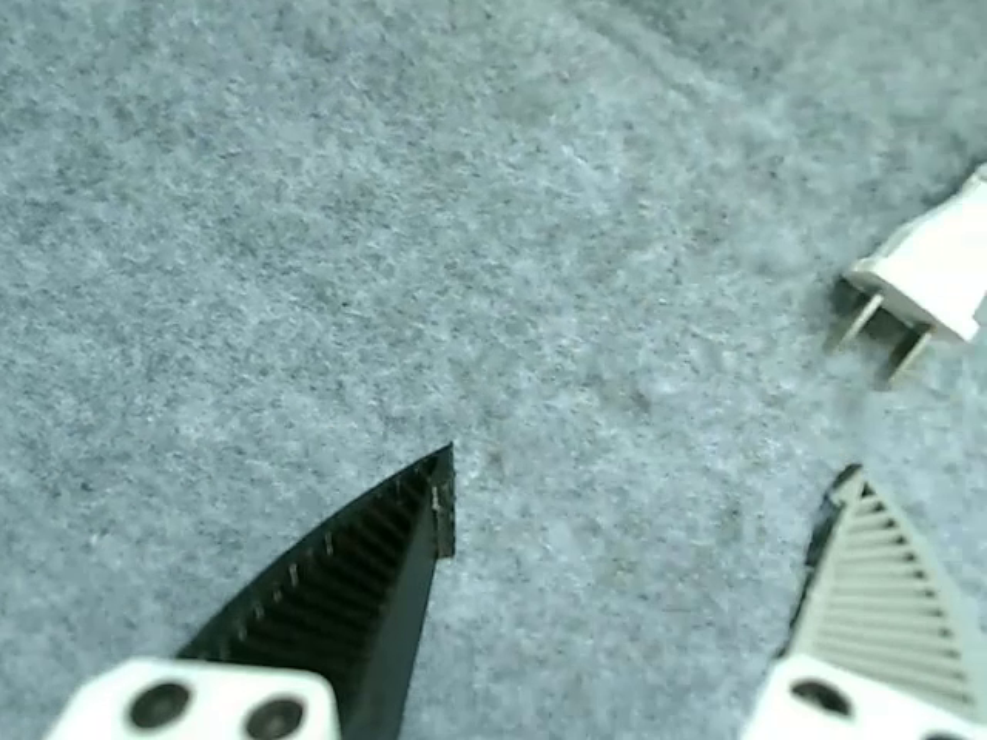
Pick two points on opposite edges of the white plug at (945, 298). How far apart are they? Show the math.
True size ≈ 2.4 cm
Endpoints: (894, 232), (974, 336)
Size in pixels = √((974 − 894)² + (336 − 232)²) = 131 px
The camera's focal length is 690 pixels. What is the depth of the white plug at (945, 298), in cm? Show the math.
Distance = focal length × true size ÷ size in pixels = 690 × 2.4 ÷ 131 = 12.6 cm
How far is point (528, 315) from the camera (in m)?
0.14
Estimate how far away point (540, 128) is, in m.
0.14
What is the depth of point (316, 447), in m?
0.15
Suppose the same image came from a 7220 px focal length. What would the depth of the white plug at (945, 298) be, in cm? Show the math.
Distance = focal length × true size ÷ size in pixels = 7220 × 2.4 ÷ 131 = 132.3 cm
